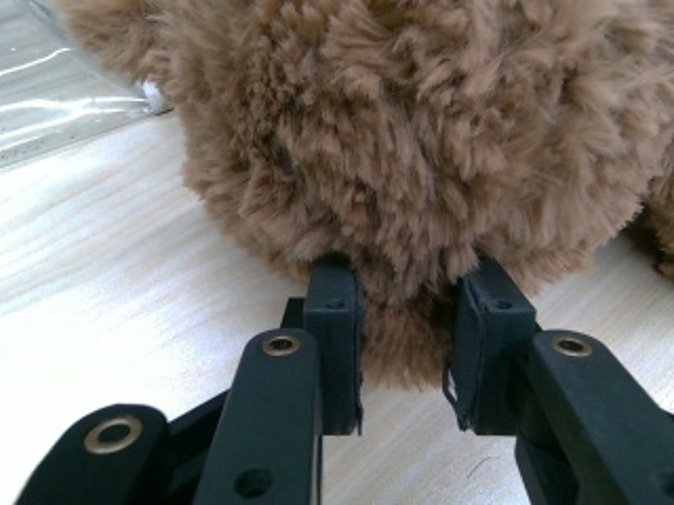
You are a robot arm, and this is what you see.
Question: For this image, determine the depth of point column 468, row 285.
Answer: approximately 0.085 m

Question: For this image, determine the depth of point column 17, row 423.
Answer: approximately 0.137 m

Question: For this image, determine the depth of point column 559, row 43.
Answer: approximately 0.069 m

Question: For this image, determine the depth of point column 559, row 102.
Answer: approximately 0.074 m

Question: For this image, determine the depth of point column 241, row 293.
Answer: approximately 0.161 m

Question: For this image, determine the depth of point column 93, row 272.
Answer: approximately 0.165 m

